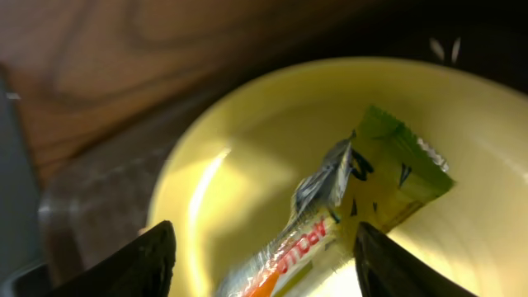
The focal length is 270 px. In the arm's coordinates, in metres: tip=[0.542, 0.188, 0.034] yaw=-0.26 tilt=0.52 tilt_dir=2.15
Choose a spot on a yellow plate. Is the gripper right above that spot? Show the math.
Yellow plate: at (257, 141)
Going straight down, the gripper lands at: (289, 215)
Error right in the image ≈ -0.016 m
Error up in the image ≈ 0.035 m
Image right, in the arm's axes = (cos(yaw), sin(yaw)) = (cos(-0.26), sin(-0.26)) = (0.966, -0.257)
Image up, in the arm's axes = (-sin(yaw), cos(yaw)) = (0.257, 0.966)
Move = error right * image right + error up * image up = -0.016 * (0.966, -0.257) + 0.035 * (0.257, 0.966) = (-0.006, 0.038) m
Goal = tip + move = (0.542, 0.188) + (-0.006, 0.038) = (0.536, 0.226) m
Length of the move = sqrt((-0.006)^2 + 0.038^2) = 0.038 m
Lined up (within 0.02 m)? 0.038 >= 0.02, so no
